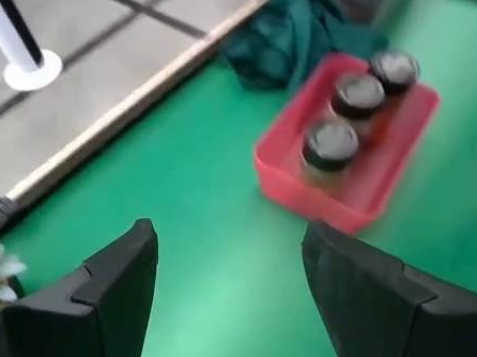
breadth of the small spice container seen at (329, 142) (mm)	42
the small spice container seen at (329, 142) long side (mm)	60
